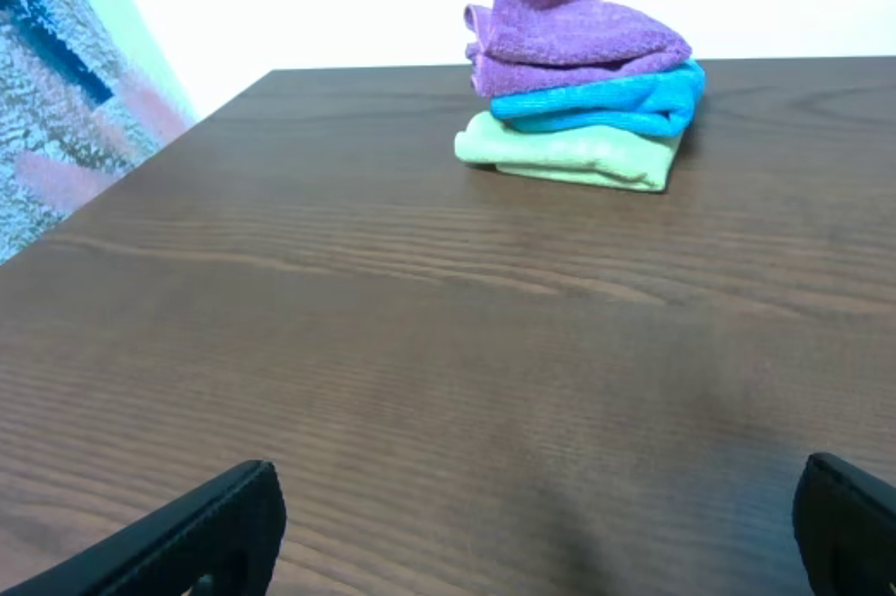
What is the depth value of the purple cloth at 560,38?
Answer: around 380 mm
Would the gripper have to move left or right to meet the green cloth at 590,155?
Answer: right
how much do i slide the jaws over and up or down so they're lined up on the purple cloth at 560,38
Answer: right 22 mm; up 57 mm
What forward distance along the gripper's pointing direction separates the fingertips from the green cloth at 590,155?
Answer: around 322 mm
